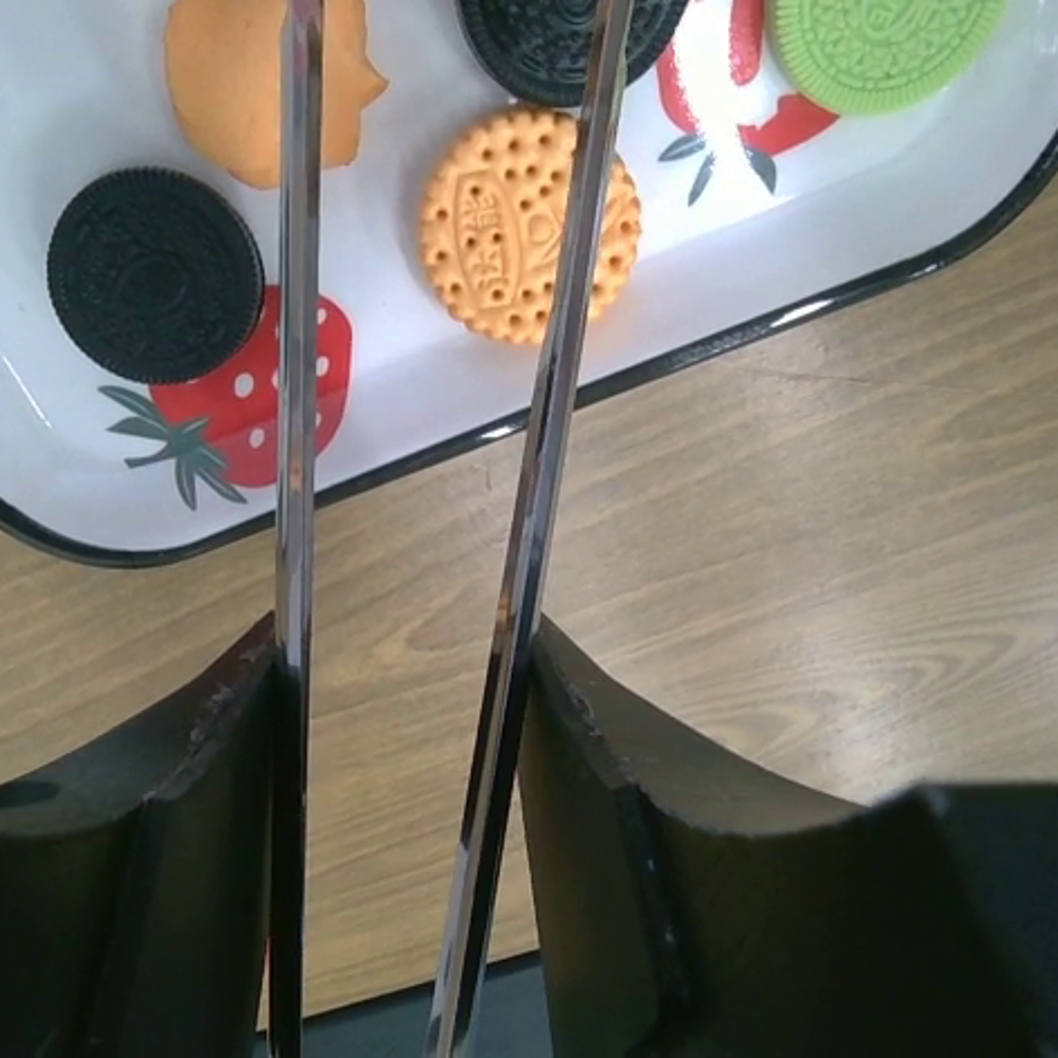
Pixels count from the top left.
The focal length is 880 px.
### Based on the photo, is the black cookie @ column 153, row 263 narrow enough to grip with fingers that open to 1.2 inches?
1: Yes 2: No
2

### To move the orange cookie @ column 492, row 216 onto the spot where the black cookie @ column 153, row 263 is, which way and how far in camera left/right, up/down and forward/back?
1: 2.8 inches left, 0.4 inches down, 0.1 inches forward 2: 2.8 inches right, 0.4 inches down, 0.1 inches forward
1

